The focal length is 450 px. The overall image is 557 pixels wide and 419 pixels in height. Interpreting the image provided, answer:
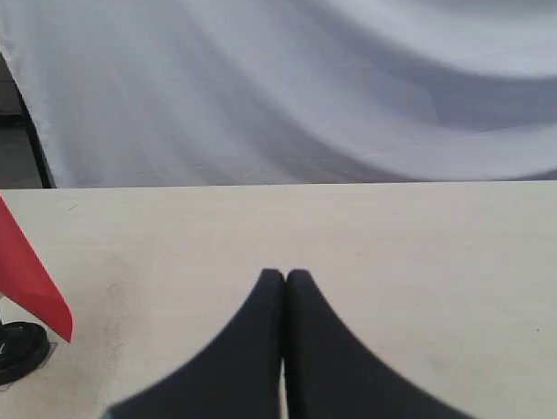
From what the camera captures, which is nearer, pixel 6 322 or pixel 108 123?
pixel 6 322

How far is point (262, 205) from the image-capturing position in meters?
0.652

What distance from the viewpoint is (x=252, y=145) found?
1.249 metres

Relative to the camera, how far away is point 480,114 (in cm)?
117.9

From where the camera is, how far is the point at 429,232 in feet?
1.854

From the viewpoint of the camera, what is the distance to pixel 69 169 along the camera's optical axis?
142.2 centimetres

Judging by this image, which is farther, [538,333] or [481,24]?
[481,24]

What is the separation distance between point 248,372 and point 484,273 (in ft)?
1.555

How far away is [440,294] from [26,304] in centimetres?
36.8

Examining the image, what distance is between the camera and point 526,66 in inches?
44.10

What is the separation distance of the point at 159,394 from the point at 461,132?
1.268m

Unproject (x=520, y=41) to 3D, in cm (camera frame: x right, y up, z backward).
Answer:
(59.0, 40.9, -109.6)

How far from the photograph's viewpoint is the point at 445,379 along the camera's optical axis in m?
0.367

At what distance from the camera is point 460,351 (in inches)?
15.41

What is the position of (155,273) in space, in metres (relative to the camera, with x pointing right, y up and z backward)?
(-0.139, -0.072, -0.514)

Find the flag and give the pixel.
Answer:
[15,263]

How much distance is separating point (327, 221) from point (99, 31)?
0.944m

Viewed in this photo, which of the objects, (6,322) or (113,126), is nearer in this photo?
(6,322)
